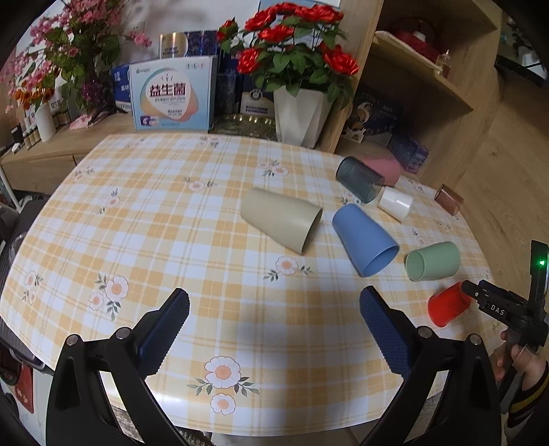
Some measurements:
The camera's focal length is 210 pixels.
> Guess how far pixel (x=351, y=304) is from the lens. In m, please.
0.267 meters.
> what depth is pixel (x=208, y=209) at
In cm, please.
33.4 centimeters.
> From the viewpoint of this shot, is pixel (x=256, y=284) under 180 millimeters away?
Nope.
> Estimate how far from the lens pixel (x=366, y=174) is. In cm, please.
39.8 centimeters.
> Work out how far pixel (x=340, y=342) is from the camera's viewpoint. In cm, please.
22.9 centimeters.
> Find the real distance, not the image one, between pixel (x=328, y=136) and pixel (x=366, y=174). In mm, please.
199 millimeters.
